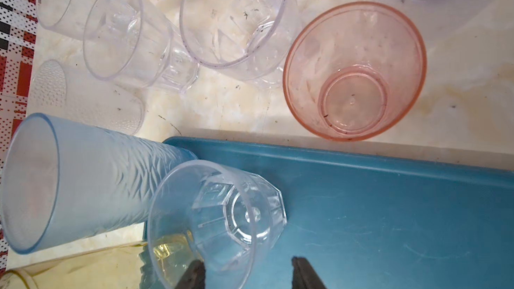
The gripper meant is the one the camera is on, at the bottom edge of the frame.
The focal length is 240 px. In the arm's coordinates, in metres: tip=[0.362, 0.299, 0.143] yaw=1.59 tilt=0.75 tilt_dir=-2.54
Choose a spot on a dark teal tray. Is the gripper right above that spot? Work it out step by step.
Dark teal tray: at (417, 230)
Where the gripper would land: (312, 229)
Offset right in the picture ≈ 0.075 m
Offset up in the picture ≈ 0.006 m
Picture right, in the arm's axes = (cos(yaw), sin(yaw)) = (cos(1.59), sin(1.59)) = (-0.019, 1.000)
Picture up, in the arm's axes = (-sin(yaw), cos(yaw)) = (-1.000, -0.019)
Move = offset right * picture right + offset up * picture up = 0.075 * (-0.019, 1.000) + 0.006 * (-1.000, -0.019) = (-0.007, 0.075) m
Goal = tip + move = (0.362, 0.299) + (-0.007, 0.075) = (0.355, 0.374) m
Distance to move = sqrt((-0.007)^2 + 0.075^2) = 0.075 m
Lined up (within 0.02 m)? 0.075 >= 0.02, so no
